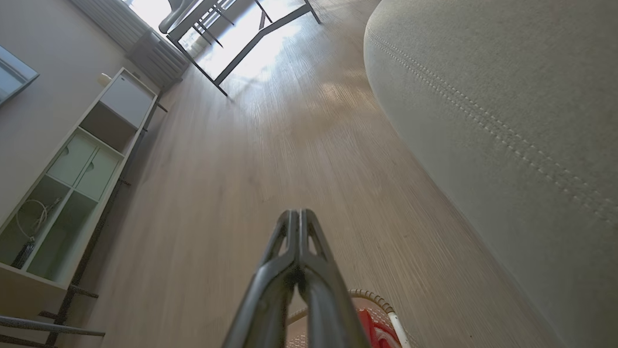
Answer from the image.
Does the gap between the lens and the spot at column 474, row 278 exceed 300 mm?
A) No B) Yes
B
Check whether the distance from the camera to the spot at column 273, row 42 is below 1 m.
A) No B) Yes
A
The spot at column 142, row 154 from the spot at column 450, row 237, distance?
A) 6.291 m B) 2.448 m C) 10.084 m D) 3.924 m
B
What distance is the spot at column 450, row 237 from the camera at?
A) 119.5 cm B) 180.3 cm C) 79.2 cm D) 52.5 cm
D
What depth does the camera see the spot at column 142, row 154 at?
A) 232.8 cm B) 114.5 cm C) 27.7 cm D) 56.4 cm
A
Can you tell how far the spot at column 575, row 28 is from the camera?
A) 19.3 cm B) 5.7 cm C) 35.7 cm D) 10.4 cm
A
